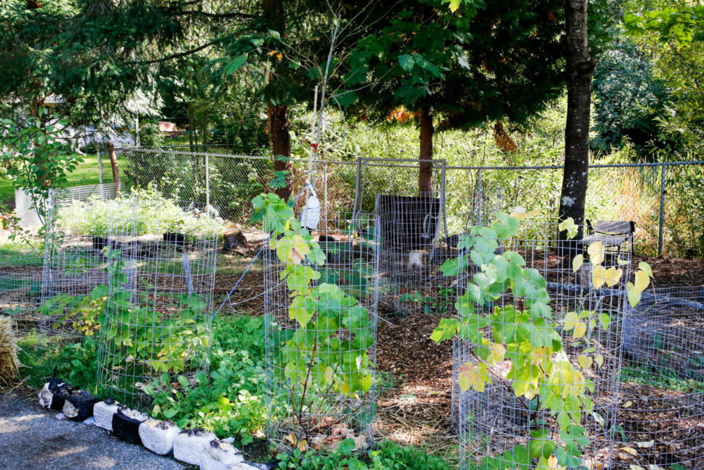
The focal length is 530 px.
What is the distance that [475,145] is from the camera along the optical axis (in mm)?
11429

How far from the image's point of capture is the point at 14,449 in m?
3.20

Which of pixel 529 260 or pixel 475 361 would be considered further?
pixel 529 260

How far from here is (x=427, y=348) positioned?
4568 mm

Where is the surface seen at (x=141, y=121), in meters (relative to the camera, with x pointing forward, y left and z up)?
(16.15, 6.36, 3.43)

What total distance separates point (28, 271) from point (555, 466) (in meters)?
7.01

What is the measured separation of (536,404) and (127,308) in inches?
108

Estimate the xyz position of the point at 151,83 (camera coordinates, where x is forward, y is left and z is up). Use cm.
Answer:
(748, 281, 213)

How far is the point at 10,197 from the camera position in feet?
47.4

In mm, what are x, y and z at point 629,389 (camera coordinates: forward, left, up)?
(3704, -1919, -1071)

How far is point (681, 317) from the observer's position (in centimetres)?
496

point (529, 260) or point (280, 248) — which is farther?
point (529, 260)

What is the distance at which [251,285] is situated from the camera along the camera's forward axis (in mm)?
6855

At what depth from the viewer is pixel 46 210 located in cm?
536

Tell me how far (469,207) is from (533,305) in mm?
7532

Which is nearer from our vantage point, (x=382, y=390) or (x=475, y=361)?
(x=475, y=361)

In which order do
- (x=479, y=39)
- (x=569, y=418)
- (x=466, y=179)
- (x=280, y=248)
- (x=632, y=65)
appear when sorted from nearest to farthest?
(x=569, y=418), (x=280, y=248), (x=479, y=39), (x=466, y=179), (x=632, y=65)

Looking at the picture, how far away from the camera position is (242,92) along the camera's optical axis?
8.19 m

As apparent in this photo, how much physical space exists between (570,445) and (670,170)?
25.3 feet

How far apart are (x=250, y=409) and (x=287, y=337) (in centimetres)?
61

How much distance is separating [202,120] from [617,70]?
1333 cm

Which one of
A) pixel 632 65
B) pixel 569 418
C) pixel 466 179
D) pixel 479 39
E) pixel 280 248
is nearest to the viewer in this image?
pixel 569 418

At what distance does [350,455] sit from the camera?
116 inches
